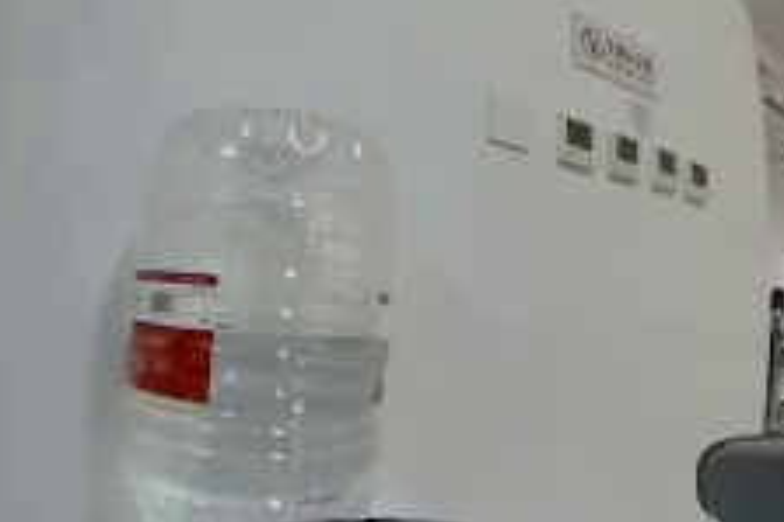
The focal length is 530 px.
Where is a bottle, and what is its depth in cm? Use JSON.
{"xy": [253, 334], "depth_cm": 41.6}
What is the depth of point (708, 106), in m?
1.177
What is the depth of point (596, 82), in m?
0.976
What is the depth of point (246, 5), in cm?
67.1
